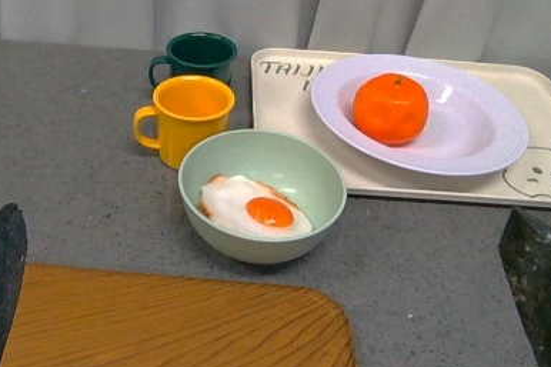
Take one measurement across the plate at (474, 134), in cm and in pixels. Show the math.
True span: about 22.7 cm
Opposite edges: (311, 87), (527, 141)
Apparent span = sqrt((527 - 311)^2 + (141 - 87)^2) = 223 px
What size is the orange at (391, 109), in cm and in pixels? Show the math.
True span: about 7.2 cm
Opposite edges: (353, 109), (427, 109)
Apparent span = 427 - 353 = 74 px
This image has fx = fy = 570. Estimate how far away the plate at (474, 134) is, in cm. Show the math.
Depth = focal length * true span / apparent span = 570 * 22.7 / 223 = 58.0 cm
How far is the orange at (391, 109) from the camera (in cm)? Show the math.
Depth = focal length * true span / apparent span = 570 * 7.2 / 74 = 55.5 cm
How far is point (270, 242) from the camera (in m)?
0.397
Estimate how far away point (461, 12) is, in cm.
69.0
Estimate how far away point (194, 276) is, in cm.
43.5
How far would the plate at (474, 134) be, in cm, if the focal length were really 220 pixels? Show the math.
Depth = focal length * true span / apparent span = 220 * 22.7 / 223 = 22.4 cm
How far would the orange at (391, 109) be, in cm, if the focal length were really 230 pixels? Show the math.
Depth = focal length * true span / apparent span = 230 * 7.2 / 74 = 22.4 cm
